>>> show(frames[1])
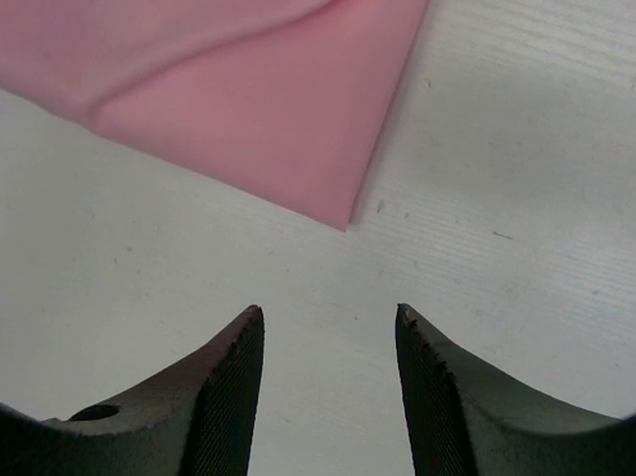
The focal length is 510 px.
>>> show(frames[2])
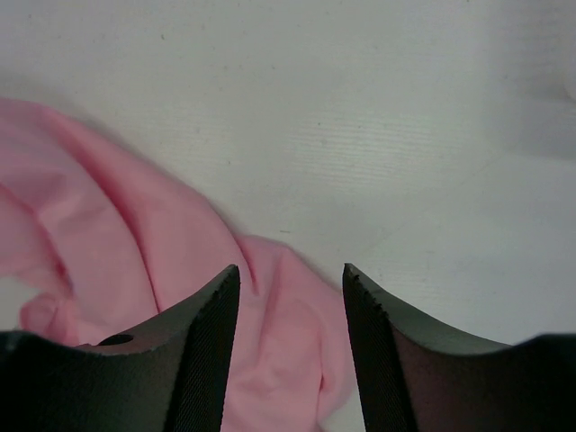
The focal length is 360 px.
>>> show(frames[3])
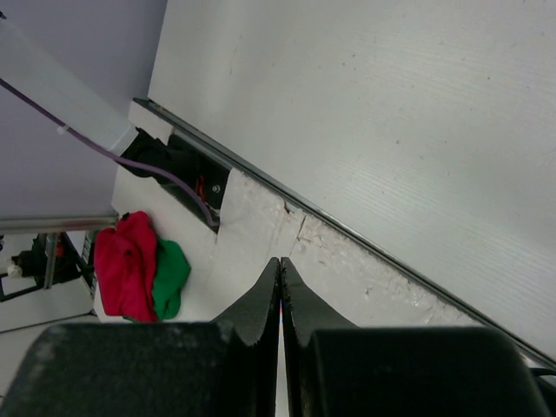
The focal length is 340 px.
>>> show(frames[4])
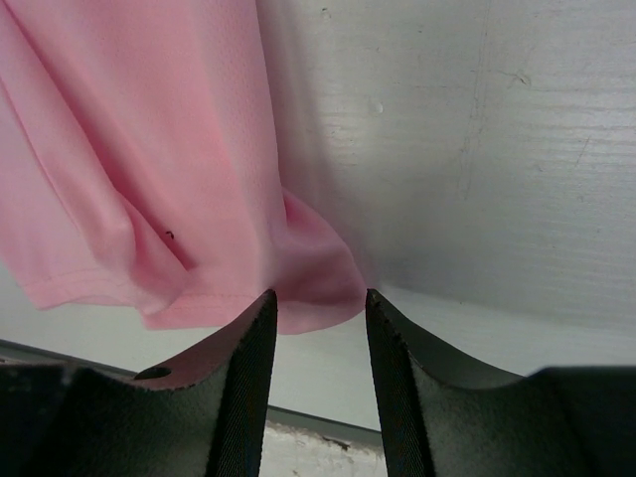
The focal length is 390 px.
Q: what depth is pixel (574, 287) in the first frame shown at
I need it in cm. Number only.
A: 24.3
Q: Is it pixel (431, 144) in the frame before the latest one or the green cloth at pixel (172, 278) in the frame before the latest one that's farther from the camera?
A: green cloth at pixel (172, 278) in the frame before the latest one
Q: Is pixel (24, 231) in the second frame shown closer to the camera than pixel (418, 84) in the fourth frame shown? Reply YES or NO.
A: NO
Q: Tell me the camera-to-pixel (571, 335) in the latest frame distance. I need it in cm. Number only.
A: 14.4
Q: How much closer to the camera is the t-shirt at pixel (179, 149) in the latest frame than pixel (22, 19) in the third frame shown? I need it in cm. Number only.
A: 43.4
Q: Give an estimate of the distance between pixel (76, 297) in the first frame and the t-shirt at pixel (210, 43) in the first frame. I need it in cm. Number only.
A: 21.1
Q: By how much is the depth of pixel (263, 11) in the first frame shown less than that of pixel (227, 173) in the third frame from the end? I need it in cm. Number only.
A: 8.2
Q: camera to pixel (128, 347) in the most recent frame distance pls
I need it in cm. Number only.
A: 24.9
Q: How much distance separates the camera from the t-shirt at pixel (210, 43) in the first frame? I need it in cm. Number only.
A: 25.6
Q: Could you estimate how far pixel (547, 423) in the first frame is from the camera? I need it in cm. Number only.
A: 6.5
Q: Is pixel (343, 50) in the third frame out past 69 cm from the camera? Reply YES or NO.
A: NO
